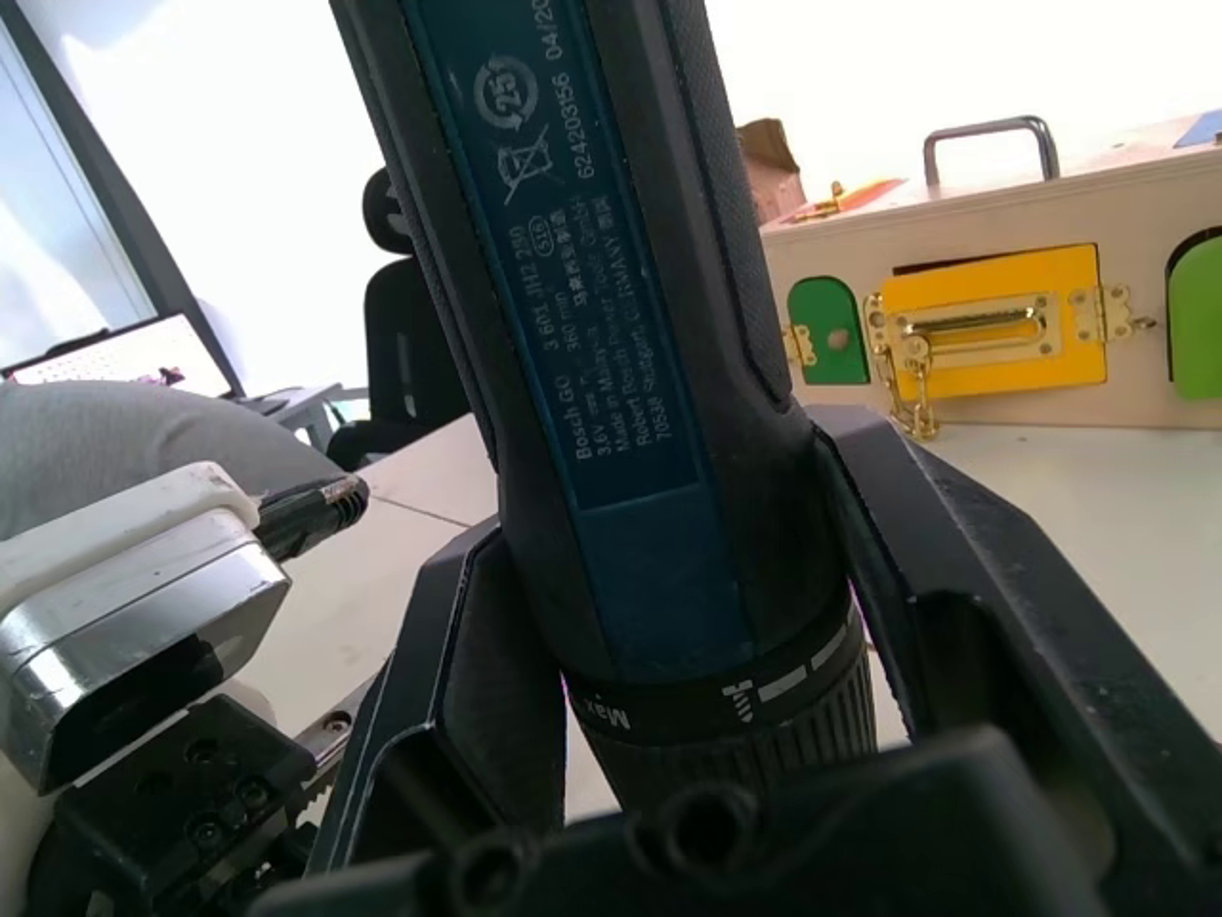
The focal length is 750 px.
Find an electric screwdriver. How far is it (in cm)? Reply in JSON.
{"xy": [558, 132], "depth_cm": 6.3}
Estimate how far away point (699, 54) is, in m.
0.064
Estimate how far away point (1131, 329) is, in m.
0.345
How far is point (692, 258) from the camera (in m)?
0.065
